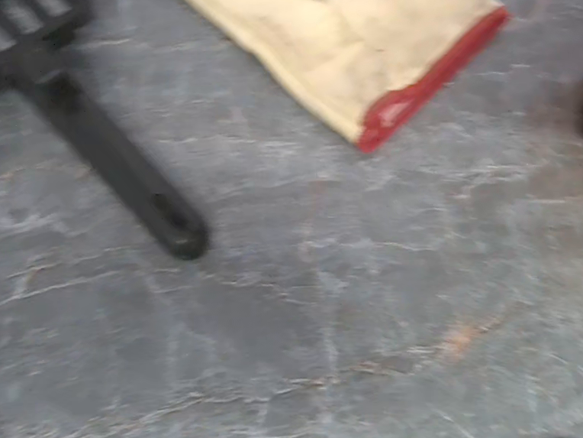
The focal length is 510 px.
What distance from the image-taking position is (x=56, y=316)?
239 millimetres

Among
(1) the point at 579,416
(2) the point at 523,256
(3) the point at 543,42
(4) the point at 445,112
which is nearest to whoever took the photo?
(1) the point at 579,416

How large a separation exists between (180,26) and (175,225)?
0.113 meters

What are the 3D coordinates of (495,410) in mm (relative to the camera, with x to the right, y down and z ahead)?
(97, 84, 223)

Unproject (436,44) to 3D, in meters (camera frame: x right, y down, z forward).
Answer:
(0.082, -0.090, 0.288)

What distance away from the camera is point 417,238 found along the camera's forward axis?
0.255 metres

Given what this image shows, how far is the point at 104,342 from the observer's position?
0.771 feet

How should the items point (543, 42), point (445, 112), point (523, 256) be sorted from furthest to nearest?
point (543, 42), point (445, 112), point (523, 256)

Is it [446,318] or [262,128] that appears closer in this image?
[446,318]

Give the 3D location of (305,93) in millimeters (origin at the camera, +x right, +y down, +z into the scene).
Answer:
(10, -59, 275)

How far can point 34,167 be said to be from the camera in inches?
10.47

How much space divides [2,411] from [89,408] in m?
0.033

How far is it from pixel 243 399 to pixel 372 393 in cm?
5.8

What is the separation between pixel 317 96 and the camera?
273mm

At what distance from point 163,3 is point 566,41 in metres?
0.235

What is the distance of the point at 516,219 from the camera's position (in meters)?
0.261

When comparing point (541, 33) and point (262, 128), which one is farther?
point (541, 33)

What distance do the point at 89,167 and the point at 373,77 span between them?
0.469 ft

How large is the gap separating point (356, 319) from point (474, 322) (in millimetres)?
58

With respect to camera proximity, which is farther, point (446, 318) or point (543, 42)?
point (543, 42)

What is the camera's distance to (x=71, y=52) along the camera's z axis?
290 mm

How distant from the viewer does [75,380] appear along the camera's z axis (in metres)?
0.229

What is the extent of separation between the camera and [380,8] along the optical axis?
11.72 inches
